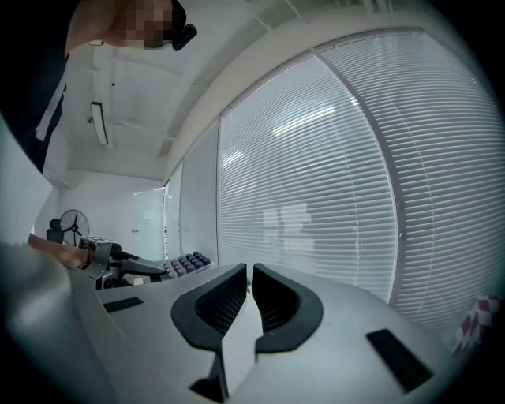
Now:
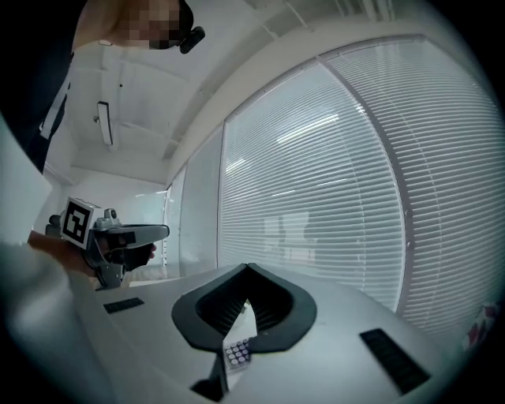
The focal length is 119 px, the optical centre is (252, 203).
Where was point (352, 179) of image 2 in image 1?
[345, 172]
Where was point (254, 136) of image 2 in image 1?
[250, 130]
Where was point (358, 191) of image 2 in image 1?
[351, 183]
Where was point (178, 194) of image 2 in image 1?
[176, 190]
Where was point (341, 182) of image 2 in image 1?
[335, 175]
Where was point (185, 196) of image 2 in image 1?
[184, 191]
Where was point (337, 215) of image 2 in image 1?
[331, 206]
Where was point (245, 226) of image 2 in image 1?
[243, 219]
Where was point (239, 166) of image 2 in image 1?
[236, 159]
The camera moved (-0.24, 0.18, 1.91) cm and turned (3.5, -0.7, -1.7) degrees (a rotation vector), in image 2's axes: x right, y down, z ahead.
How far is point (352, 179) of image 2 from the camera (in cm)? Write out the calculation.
Match in image 1: (345, 172)
Lens distortion: too large to triangulate
Depth ≈ 35.6 cm
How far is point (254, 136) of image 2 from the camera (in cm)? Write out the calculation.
Match in image 1: (250, 130)
Lens distortion: too large to triangulate
Depth ≈ 73.6 cm
